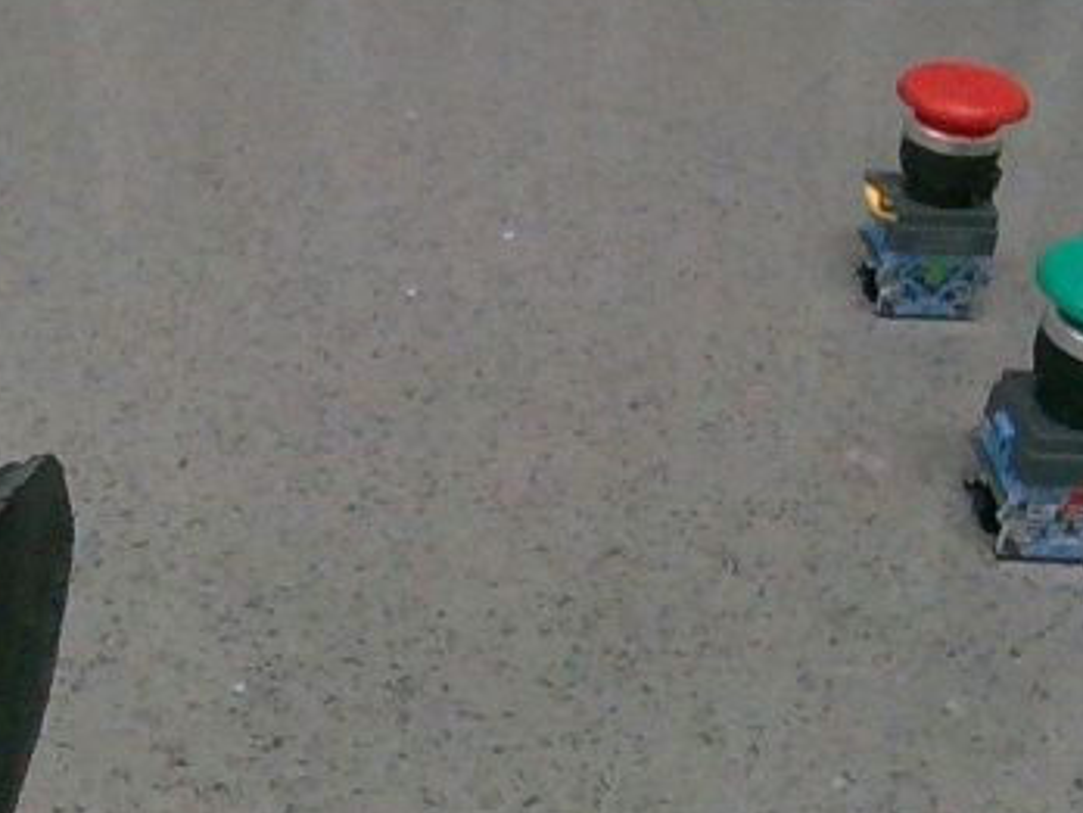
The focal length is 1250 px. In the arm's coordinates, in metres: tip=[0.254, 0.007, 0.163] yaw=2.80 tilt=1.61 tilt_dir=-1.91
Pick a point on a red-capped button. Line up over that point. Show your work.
Red-capped button: pixel (963, 98)
Spot straight below the gripper: below the picture
Gap right in the picture ≈ 0.149 m
Gap up in the picture ≈ 0.264 m
Picture right, in the arm's axes = (cos(yaw), sin(yaw)) = (cos(2.80), sin(2.80)) = (-0.942, 0.335)
Picture up, in the arm's axes = (-sin(yaw), cos(yaw)) = (-0.335, -0.942)
Move = gap right × picture right + gap up × picture up = 0.149 × (-0.942, 0.335) + 0.264 × (-0.335, -0.942) = (-0.229, -0.199) m
Goal = tip + move = (0.254, 0.007) + (-0.229, -0.199) = (0.025, -0.192) m
Length of the move = √((-0.229)² + (-0.199)²) = 0.303 m
Already lined up (within 0.02 m)? 0.303 ≥ 0.02, so no
